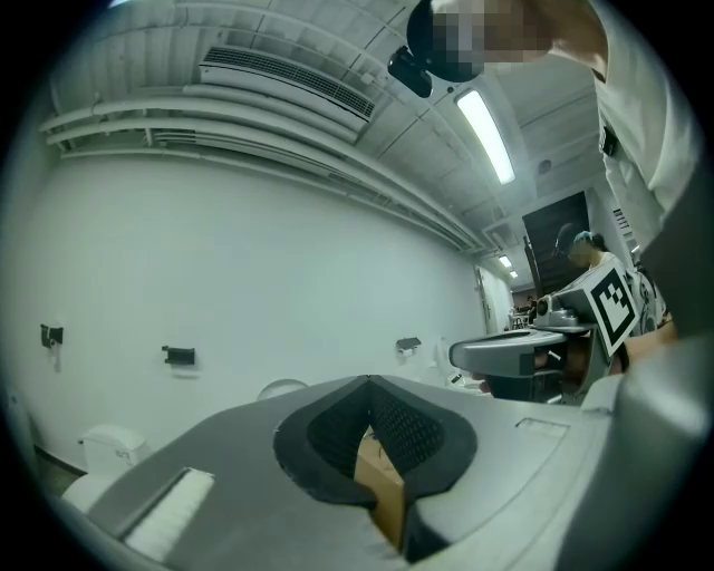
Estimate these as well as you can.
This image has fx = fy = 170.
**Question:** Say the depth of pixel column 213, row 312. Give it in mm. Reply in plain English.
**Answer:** From the lens, pixel column 213, row 312 is about 803 mm away.

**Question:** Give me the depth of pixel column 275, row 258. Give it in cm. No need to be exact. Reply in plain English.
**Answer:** The estimated depth of pixel column 275, row 258 from the camera is 111 cm.

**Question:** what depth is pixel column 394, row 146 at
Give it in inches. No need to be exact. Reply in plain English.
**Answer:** The camera is separated from pixel column 394, row 146 by 55 in.

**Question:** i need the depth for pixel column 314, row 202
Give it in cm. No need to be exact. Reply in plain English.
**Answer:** Pixel column 314, row 202 appears at a camera distance of 142 cm.

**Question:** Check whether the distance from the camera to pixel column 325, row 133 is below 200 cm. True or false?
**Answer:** True

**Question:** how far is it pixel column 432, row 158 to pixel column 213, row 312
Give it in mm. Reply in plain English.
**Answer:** distance from pixel column 432, row 158 to pixel column 213, row 312 is roughly 2352 mm

